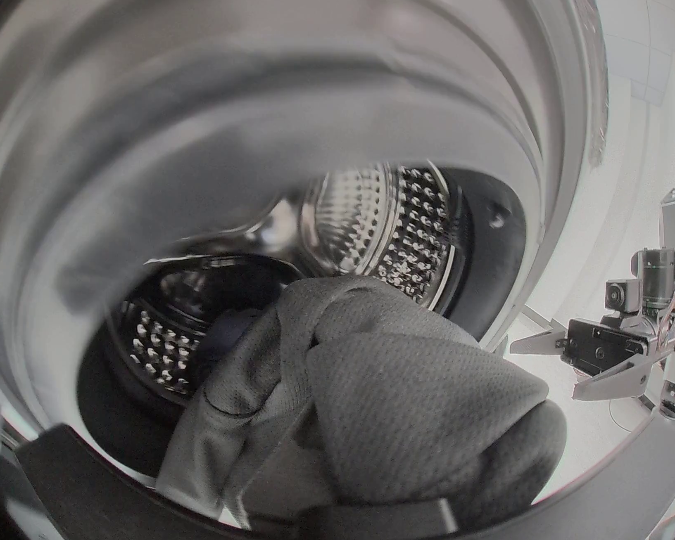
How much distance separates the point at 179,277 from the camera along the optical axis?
0.307 metres

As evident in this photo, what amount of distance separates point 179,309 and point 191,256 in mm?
112

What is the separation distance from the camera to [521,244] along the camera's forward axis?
0.367 feet

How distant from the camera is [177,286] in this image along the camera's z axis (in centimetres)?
31.4

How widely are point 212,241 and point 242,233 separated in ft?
0.156

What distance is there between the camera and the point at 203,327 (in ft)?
1.193

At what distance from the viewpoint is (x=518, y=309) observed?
0.193 m

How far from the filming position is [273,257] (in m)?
0.351

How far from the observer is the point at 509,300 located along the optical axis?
0.164 meters

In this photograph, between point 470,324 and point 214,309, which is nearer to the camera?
point 470,324

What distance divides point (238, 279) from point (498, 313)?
1.209ft

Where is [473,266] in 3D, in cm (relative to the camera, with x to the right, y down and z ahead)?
(12.6, -0.2, 17.9)

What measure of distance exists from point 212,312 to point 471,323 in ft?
1.329

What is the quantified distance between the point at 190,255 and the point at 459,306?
0.370 metres

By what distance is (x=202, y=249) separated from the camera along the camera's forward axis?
297 mm

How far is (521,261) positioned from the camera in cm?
12.4

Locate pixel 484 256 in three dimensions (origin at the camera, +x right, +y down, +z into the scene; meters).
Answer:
(0.123, -0.009, 0.157)

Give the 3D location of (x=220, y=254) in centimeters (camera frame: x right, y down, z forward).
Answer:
(-18.3, -2.3, 31.6)

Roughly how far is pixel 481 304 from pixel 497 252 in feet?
0.225
